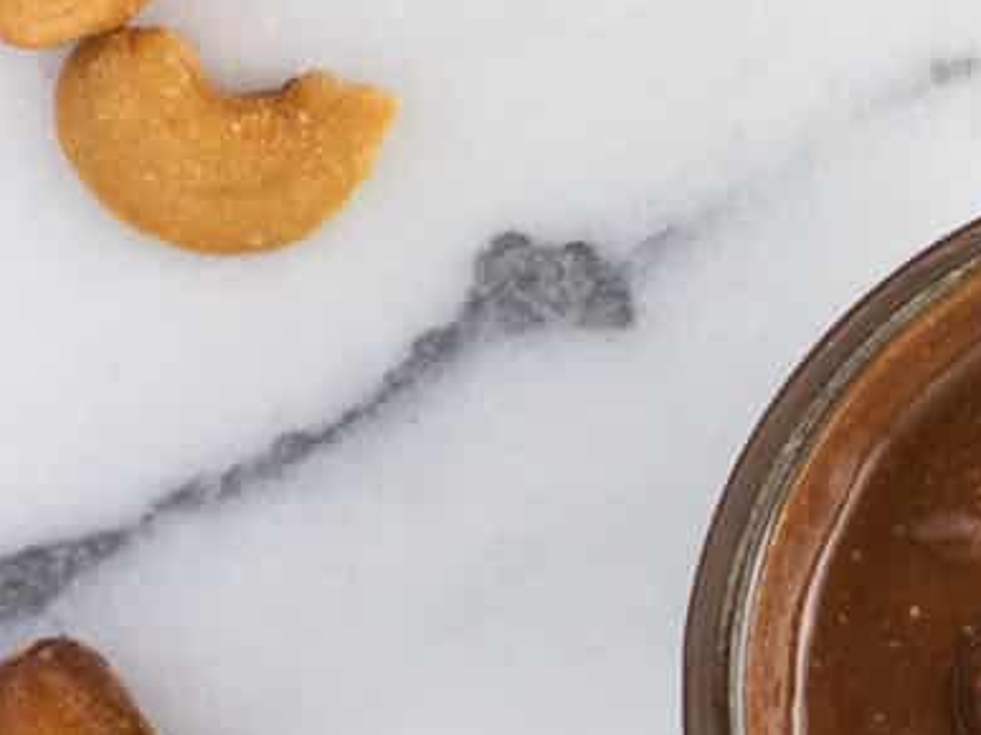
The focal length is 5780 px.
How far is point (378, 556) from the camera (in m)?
0.39
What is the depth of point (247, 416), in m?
0.39
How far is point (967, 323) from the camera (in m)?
0.36
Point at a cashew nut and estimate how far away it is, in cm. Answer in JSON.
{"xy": [211, 145], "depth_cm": 38.3}
